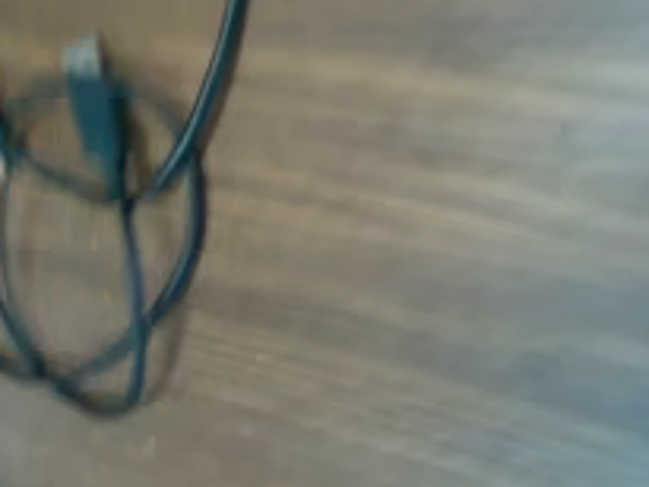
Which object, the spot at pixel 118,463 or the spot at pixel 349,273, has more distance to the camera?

the spot at pixel 118,463

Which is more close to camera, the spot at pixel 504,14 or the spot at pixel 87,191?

the spot at pixel 504,14

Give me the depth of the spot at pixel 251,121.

30.0 centimeters

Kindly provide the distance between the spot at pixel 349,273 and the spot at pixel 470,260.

3.8 centimeters

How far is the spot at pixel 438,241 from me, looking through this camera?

27.5 centimeters

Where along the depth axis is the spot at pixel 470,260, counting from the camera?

27.1 centimeters

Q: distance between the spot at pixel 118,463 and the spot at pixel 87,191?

9.3 centimeters

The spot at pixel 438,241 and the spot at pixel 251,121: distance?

6.8 centimeters

